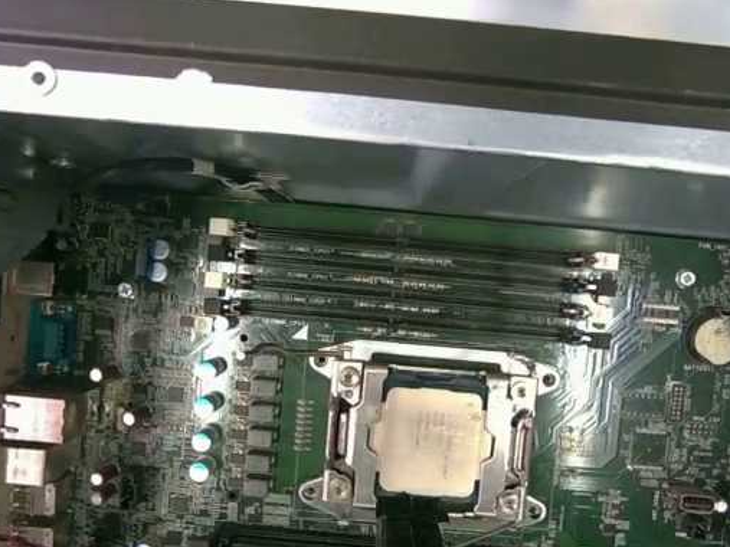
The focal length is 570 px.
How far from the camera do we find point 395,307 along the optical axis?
0.236 meters

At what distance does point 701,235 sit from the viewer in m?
0.225

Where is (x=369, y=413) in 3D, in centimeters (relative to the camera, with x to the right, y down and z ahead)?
(0.2, 5.7, 23.0)

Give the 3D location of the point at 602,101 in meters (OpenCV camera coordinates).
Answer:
(0.036, -0.026, 0.087)

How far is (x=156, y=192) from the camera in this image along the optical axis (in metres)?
0.240

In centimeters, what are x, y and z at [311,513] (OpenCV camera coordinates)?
(-2.3, 10.2, 23.7)

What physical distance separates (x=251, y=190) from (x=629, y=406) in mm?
180

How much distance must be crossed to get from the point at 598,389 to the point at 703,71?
17.6cm

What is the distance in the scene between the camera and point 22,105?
88 mm

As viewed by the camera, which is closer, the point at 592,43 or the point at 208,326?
the point at 592,43

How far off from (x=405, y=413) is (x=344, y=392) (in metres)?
0.027

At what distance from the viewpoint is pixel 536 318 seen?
9.22 inches

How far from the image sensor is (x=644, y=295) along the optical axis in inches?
9.28

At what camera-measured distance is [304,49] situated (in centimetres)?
8.7

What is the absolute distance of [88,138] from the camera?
0.530 feet

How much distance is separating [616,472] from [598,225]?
4.16 inches

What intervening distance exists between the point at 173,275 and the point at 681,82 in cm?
20.2

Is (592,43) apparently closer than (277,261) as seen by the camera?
Yes

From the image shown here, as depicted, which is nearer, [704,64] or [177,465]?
[704,64]

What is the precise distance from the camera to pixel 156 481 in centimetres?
23.9

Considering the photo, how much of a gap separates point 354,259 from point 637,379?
129 millimetres
